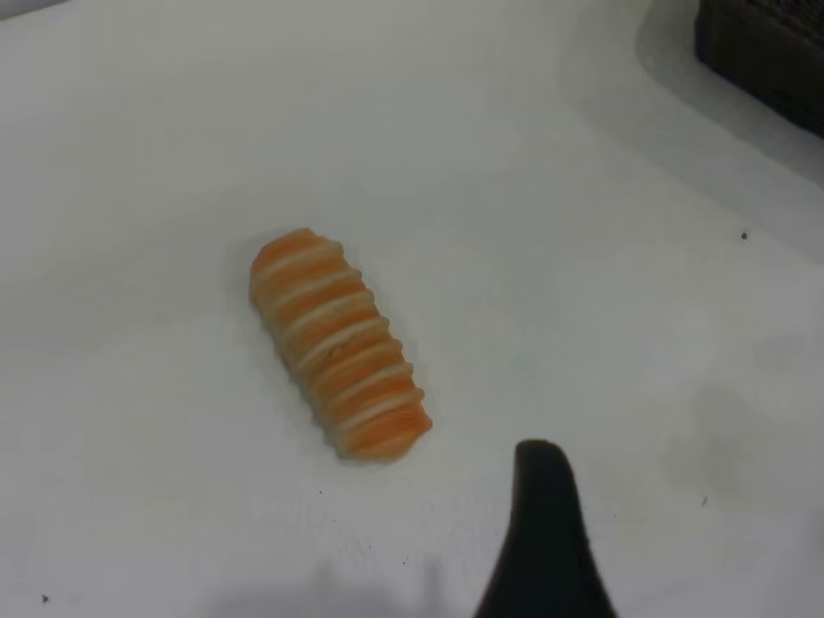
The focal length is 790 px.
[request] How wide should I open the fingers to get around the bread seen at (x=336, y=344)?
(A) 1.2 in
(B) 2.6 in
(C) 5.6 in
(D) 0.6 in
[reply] B
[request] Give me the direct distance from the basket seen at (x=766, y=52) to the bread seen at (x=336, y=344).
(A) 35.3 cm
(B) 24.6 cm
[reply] A
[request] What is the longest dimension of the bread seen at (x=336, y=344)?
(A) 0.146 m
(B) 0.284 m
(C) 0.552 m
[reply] A
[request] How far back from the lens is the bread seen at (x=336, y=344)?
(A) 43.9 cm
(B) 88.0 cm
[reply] A
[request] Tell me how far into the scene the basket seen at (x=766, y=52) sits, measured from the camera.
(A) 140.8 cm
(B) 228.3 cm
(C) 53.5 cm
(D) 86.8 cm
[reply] C
